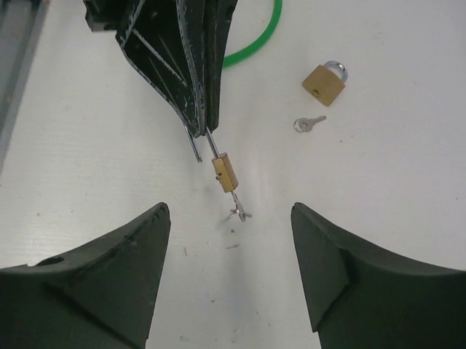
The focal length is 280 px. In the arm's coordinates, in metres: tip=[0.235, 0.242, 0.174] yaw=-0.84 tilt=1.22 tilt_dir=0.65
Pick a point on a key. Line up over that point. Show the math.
Key: at (303, 125)
Where the gripper would land: (199, 241)
Offset right in the picture ≈ 0.127 m
Offset up in the picture ≈ 0.151 m
Picture right, in the arm's axes = (cos(yaw), sin(yaw)) = (cos(-0.84), sin(-0.84)) = (0.667, -0.745)
Picture up, in the arm's axes = (-sin(yaw), cos(yaw)) = (0.745, 0.667)
Move = offset right × picture right + offset up × picture up = 0.127 × (0.667, -0.745) + 0.151 × (0.745, 0.667) = (0.197, 0.006) m
Target = tip + move = (0.235, 0.242) + (0.197, 0.006) = (0.432, 0.248) m
Distance to move = √(0.197² + 0.006²) = 0.197 m
Lined up before moving (within 0.02 m)? 0.197 ≥ 0.02, so no
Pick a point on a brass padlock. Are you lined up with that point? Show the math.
Brass padlock: at (322, 83)
Where the gripper would land: (199, 241)
Offset right in the picture ≈ 0.154 m
Offset up in the picture ≈ 0.209 m
Picture right, in the arm's axes = (cos(yaw), sin(yaw)) = (cos(-0.84), sin(-0.84)) = (0.667, -0.745)
Picture up, in the arm's axes = (-sin(yaw), cos(yaw)) = (0.745, 0.667)
Move = offset right × picture right + offset up × picture up = 0.154 × (0.667, -0.745) + 0.209 × (0.745, 0.667) = (0.258, 0.025) m
Target = tip + move = (0.235, 0.242) + (0.258, 0.025) = (0.493, 0.267) m
Distance to move = √(0.258² + 0.025²) = 0.259 m
Lined up (within 0.02 m)? 0.259 ≥ 0.02, so no
